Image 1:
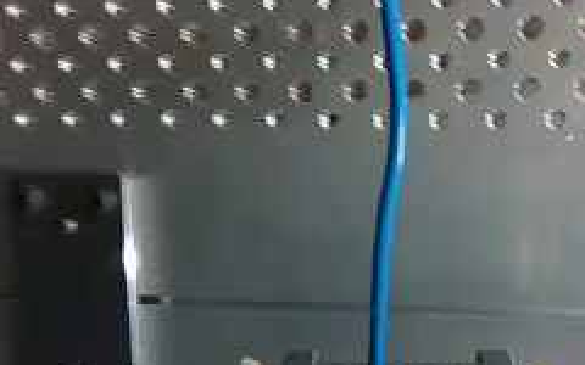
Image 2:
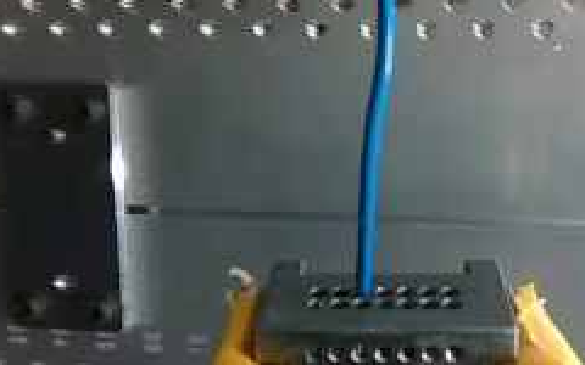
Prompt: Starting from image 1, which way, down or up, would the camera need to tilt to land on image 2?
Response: Down.

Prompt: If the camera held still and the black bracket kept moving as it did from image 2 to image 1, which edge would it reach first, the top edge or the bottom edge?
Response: The bottom edge.

